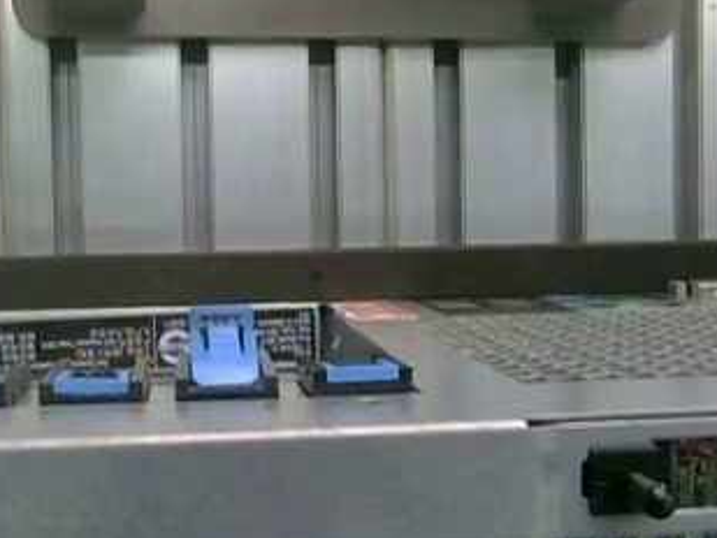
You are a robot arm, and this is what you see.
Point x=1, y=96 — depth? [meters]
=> Approx. 0.266 meters
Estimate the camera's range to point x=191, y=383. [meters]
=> Approx. 0.140 meters
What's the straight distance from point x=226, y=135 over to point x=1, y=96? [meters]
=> Approx. 0.069 meters
